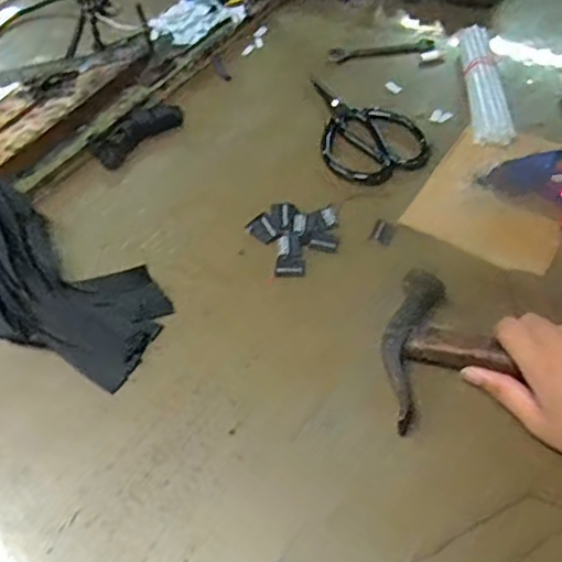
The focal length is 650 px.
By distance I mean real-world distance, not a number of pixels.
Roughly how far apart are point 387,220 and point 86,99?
0.337 metres

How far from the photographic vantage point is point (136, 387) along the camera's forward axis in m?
0.482

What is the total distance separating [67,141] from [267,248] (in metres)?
0.237

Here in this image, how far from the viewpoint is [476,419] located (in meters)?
0.444

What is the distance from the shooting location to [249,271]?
54.8 centimetres

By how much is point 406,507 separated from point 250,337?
169mm

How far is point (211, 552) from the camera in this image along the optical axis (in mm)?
408

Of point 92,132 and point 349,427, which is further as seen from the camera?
point 92,132

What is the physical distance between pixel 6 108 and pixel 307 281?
14.15 inches

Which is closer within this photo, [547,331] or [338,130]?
[547,331]

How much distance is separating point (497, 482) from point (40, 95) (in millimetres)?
544

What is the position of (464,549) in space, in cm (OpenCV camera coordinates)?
(11.2, 16.3, 40.1)

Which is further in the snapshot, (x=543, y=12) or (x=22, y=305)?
(x=543, y=12)

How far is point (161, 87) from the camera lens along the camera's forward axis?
2.304ft

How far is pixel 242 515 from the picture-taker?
42.0 centimetres

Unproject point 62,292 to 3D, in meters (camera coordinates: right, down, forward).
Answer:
(-0.174, 0.008, 0.528)

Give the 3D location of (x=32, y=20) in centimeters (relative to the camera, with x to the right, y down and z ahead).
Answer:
(-32.8, -34.5, 85.5)

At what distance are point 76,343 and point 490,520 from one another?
0.318 meters

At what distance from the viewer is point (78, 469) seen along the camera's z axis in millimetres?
451

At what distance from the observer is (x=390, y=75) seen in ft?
2.333

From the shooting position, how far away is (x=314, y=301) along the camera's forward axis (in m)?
0.524

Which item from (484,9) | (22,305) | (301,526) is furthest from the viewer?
(484,9)

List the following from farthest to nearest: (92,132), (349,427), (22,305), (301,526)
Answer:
(92,132)
(22,305)
(349,427)
(301,526)
